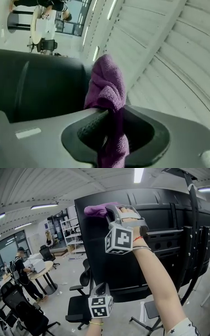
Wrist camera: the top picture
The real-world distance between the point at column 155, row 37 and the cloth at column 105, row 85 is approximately 132.2 cm.
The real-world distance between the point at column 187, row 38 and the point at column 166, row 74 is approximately 62.6 cm.
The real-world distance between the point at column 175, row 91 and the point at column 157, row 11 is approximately 145.0 cm.
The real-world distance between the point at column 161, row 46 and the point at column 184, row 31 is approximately 44.0 cm.
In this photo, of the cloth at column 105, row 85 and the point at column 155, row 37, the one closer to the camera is the cloth at column 105, row 85.
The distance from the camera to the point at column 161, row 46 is 106.8 cm.
